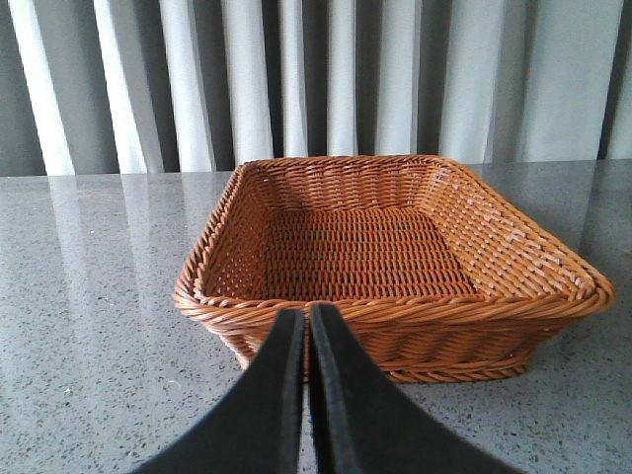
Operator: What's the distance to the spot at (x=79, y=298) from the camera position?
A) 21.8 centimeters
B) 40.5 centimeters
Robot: B
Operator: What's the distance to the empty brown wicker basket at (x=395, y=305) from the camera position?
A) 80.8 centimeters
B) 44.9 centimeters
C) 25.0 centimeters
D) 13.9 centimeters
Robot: C
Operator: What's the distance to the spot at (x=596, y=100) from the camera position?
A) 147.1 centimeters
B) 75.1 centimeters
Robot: B
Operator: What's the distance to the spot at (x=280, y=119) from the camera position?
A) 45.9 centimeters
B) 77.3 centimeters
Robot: B
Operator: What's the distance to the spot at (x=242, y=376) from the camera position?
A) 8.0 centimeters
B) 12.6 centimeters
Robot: A
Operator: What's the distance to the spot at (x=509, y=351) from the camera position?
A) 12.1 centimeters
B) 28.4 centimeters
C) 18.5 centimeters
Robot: B
